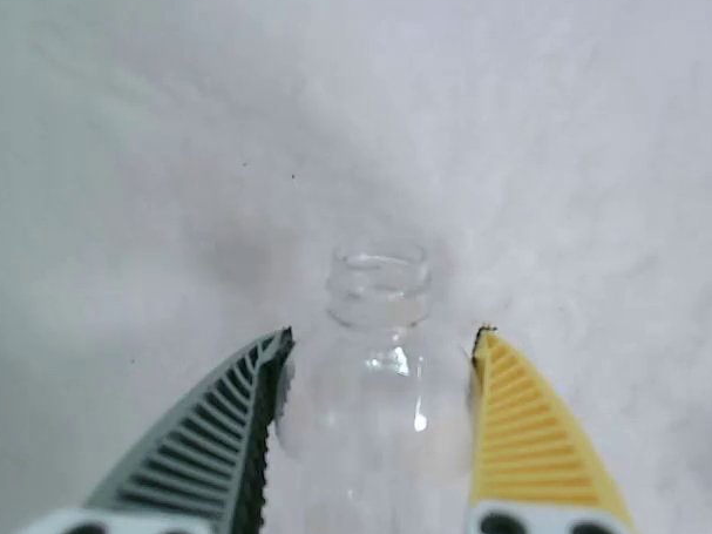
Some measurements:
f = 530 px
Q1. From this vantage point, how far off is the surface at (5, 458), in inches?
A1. Roughly 6in.

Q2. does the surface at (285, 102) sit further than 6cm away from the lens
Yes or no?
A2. Yes.

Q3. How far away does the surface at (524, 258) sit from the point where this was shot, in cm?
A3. Roughly 14cm.

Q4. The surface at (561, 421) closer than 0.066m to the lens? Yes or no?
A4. No.

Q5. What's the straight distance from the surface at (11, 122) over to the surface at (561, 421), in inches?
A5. Roughly 6in.

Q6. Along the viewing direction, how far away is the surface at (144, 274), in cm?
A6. Roughly 14cm.

